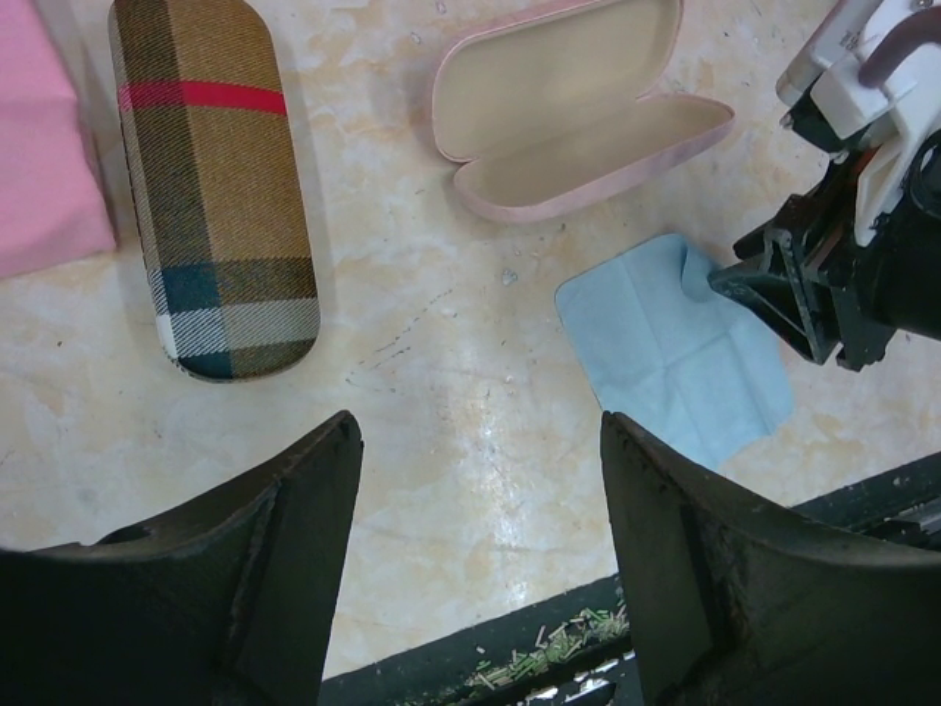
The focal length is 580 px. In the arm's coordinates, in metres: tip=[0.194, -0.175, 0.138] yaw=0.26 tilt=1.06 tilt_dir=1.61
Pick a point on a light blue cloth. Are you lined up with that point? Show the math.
Light blue cloth: at (674, 356)
Going straight down, the gripper lands at: (383, 433)
Gap right in the picture ≈ 0.167 m
Gap up in the picture ≈ 0.046 m
Picture right, in the arm's axes = (cos(yaw), sin(yaw)) = (cos(0.26), sin(0.26)) = (0.966, 0.257)
Picture up, in the arm's axes = (-sin(yaw), cos(yaw)) = (-0.257, 0.966)
Move = gap right * picture right + gap up * picture up = 0.167 * (0.966, 0.257) + 0.046 * (-0.257, 0.966) = (0.149, 0.087) m
New position = tip + move = (0.194, -0.175) + (0.149, 0.087) = (0.343, -0.088) m
Distance to move = sqrt(0.149^2 + 0.087^2) = 0.173 m
Lined up (within 0.02 m)? 0.173 >= 0.02, so no
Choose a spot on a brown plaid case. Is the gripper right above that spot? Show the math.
Brown plaid case: at (203, 111)
Going straight down, the gripper lands at: (383, 433)
Gap right in the picture ≈ -0.080 m
Gap up in the picture ≈ 0.118 m
Picture right, in the arm's axes = (cos(yaw), sin(yaw)) = (cos(0.26), sin(0.26)) = (0.966, 0.257)
Picture up, in the arm's axes = (-sin(yaw), cos(yaw)) = (-0.257, 0.966)
Move = gap right * picture right + gap up * picture up = -0.080 * (0.966, 0.257) + 0.118 * (-0.257, 0.966) = (-0.108, 0.093) m
New position = tip + move = (0.194, -0.175) + (-0.108, 0.093) = (0.086, -0.082) m
Distance to move = sqrt((-0.108)^2 + 0.093^2) = 0.143 m
Lined up (within 0.02 m)? 0.143 >= 0.02, so no
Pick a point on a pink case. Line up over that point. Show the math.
Pink case: at (547, 111)
Going straight down, the gripper lands at: (383, 433)
Gap right in the picture ≈ 0.081 m
Gap up in the picture ≈ 0.171 m
Picture right, in the arm's axes = (cos(yaw), sin(yaw)) = (cos(0.26), sin(0.26)) = (0.966, 0.257)
Picture up, in the arm's axes = (-sin(yaw), cos(yaw)) = (-0.257, 0.966)
Move = gap right * picture right + gap up * picture up = 0.081 * (0.966, 0.257) + 0.171 * (-0.257, 0.966) = (0.034, 0.186) m
New position = tip + move = (0.194, -0.175) + (0.034, 0.186) = (0.228, 0.011) m
Distance to move = sqrt(0.034^2 + 0.186^2) = 0.189 m
Lined up before the move (within 0.02 m)? 0.189 >= 0.02, so no
